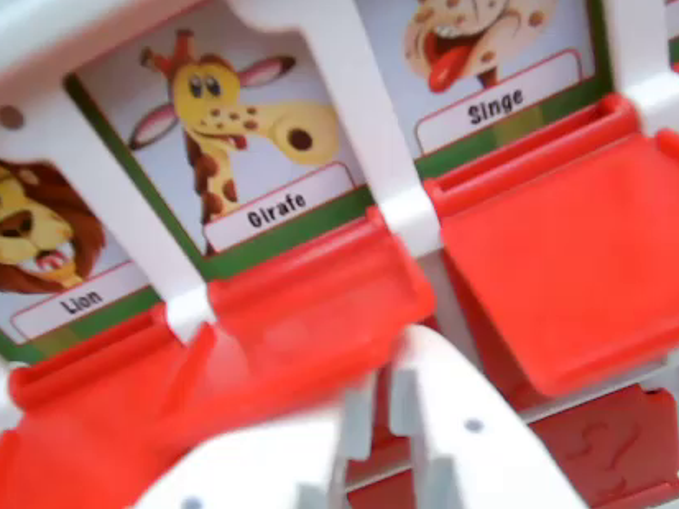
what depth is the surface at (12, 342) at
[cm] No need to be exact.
About 8cm.
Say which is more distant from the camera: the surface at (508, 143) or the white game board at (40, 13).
The more distant is the surface at (508, 143).
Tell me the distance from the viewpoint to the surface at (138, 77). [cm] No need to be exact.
Estimated at 7cm.
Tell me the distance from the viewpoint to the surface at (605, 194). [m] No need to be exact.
Estimated at 0.06m.
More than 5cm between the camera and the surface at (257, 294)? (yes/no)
Yes
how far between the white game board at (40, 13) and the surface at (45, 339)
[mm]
It comes to 48mm.
